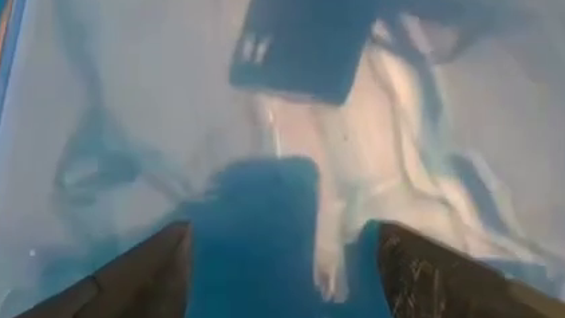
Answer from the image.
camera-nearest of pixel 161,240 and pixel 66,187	pixel 161,240
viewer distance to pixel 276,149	12.4 cm
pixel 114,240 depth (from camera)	11.8 cm
